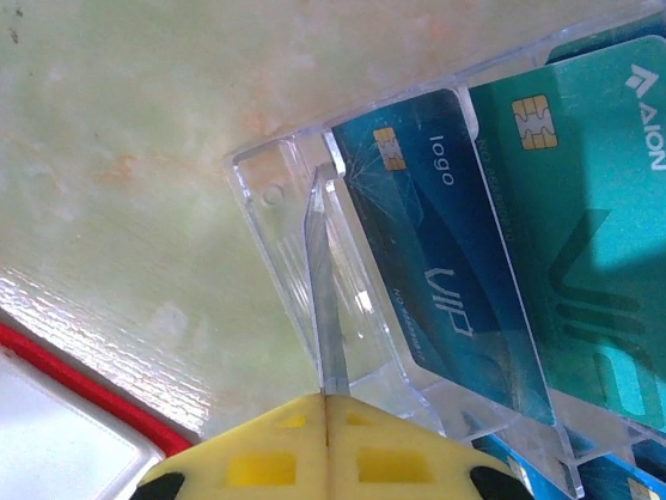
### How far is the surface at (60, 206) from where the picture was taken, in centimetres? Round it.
15 cm

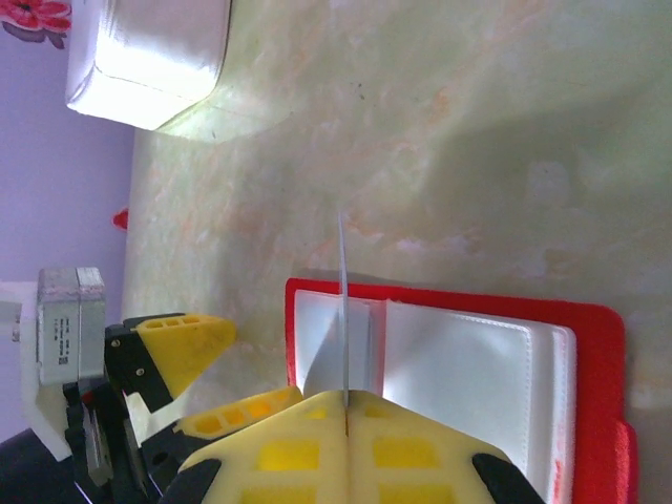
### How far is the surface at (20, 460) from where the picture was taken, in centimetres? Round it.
18 cm

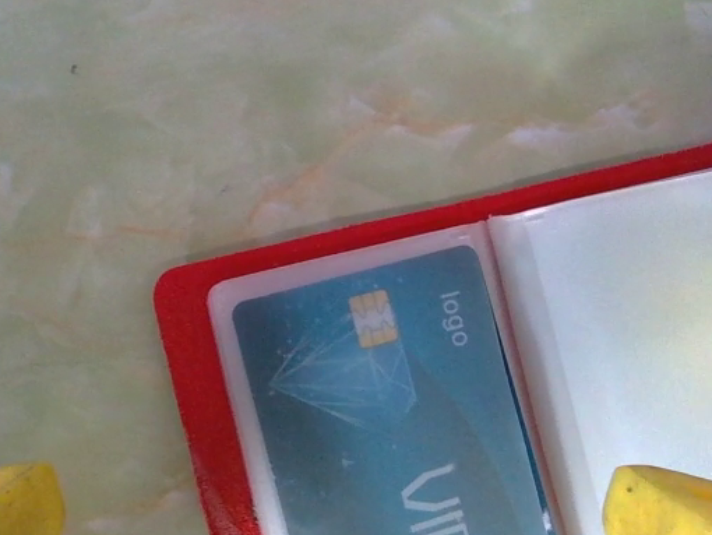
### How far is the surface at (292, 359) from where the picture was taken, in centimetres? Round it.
11 cm

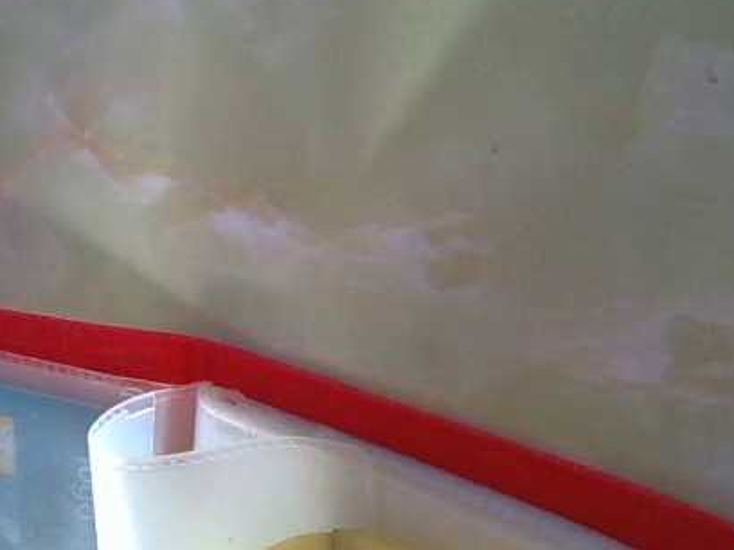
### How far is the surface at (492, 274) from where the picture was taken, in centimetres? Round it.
9 cm

